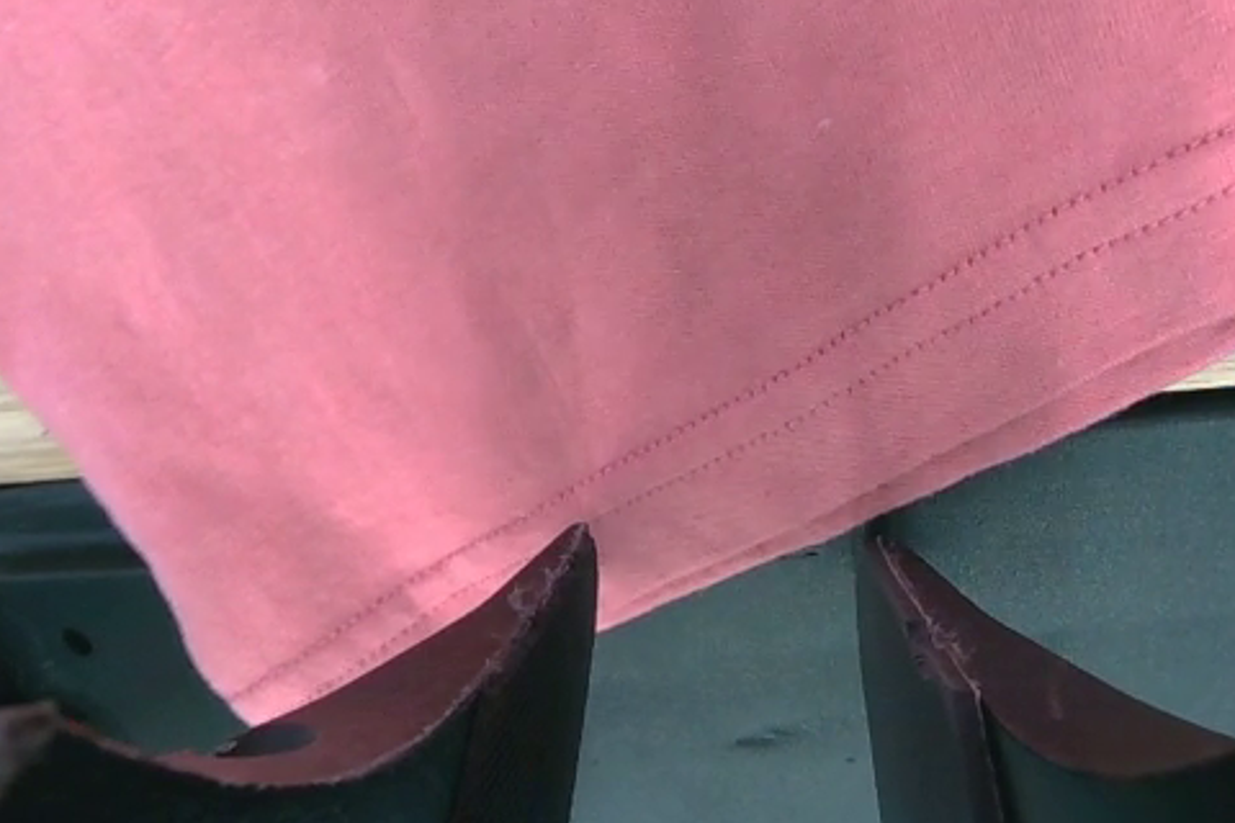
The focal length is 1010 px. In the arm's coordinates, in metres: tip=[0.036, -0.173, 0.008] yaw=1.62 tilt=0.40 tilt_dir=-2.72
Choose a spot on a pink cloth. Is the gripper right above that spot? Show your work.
Pink cloth: pixel (430, 194)
Spot straight below the gripper: (733, 561)
Offset right in the image ≈ -0.039 m
Offset up in the image ≈ 0.053 m
Image right, in the arm's axes = (cos(yaw), sin(yaw)) = (cos(1.62), sin(1.62)) = (-0.049, 0.999)
Image up, in the arm's axes = (-sin(yaw), cos(yaw)) = (-0.999, -0.049)
Move = offset right * image right + offset up * image up = -0.039 * (-0.049, 0.999) + 0.053 * (-0.999, -0.049) = (-0.051, -0.042) m
Target = tip + move = (0.036, -0.173) + (-0.051, -0.042) = (-0.015, -0.215) m
Distance to move = sqrt((-0.051)^2 + (-0.042)^2) = 0.066 m
Lined up (within 0.02 m)? 0.066 >= 0.02, so no
